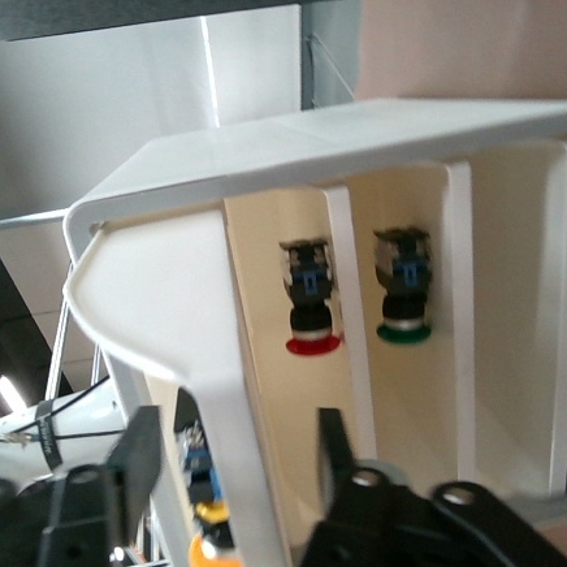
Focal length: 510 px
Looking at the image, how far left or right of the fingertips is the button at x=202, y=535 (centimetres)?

Left 1.9 cm.

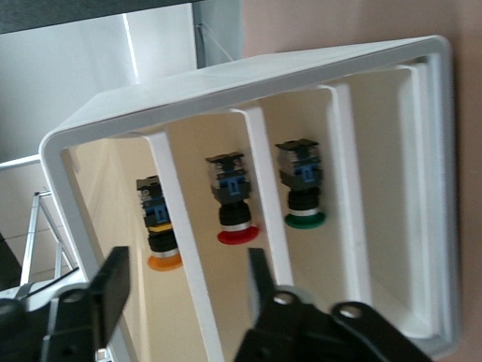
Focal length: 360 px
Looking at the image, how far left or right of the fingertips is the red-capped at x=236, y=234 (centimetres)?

Right 3.4 cm.

